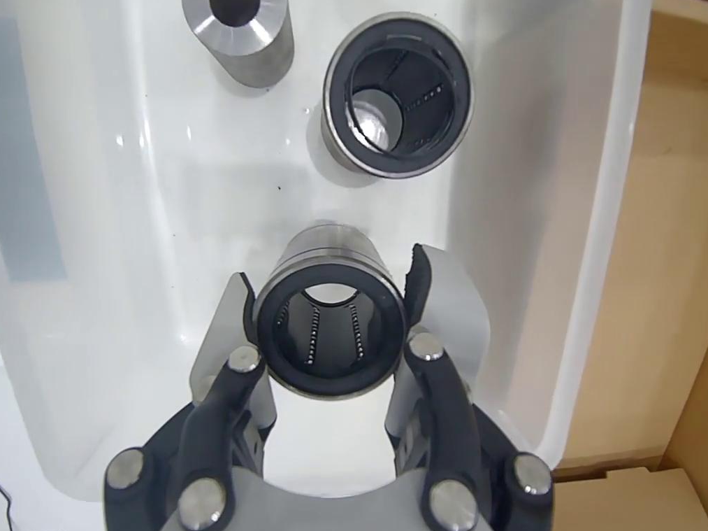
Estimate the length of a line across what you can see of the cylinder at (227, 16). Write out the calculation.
Actual size: about 3.7 cm
Opposite edges: (187, 22), (289, 8)
Apparent size = sqrt((289 - 187)^2 + (22 - 8)^2) = 103 px
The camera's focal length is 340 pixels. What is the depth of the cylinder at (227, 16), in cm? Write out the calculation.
Distance = focal length * actual size / apparent size = 340 * 3.7 / 103 = 12.2 cm
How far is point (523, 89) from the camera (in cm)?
12.9
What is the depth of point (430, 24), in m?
0.10
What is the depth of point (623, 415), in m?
0.25
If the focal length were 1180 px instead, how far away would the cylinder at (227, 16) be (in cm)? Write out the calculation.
Distance = focal length * actual size / apparent size = 1180 * 3.7 / 103 = 42.4 cm
